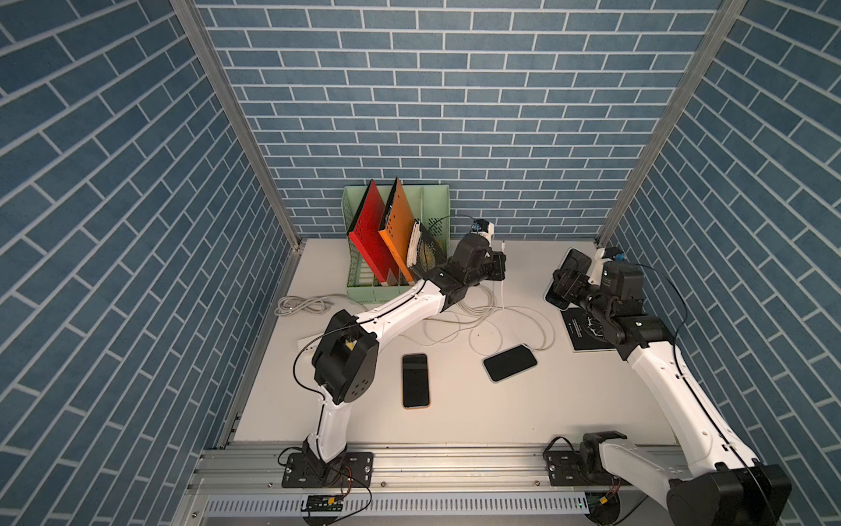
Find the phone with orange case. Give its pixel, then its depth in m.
(415, 366), 0.903 m
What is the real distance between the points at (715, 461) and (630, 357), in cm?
17.0
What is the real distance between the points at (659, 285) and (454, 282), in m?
0.69
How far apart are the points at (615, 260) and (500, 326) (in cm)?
42.4
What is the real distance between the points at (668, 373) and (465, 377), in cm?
51.3
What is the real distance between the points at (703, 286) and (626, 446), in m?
0.46
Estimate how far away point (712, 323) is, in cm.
78.0
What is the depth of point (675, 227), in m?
0.90
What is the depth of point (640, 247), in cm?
105.5
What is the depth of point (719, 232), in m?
0.75
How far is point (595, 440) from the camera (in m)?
0.66
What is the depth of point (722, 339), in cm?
75.3
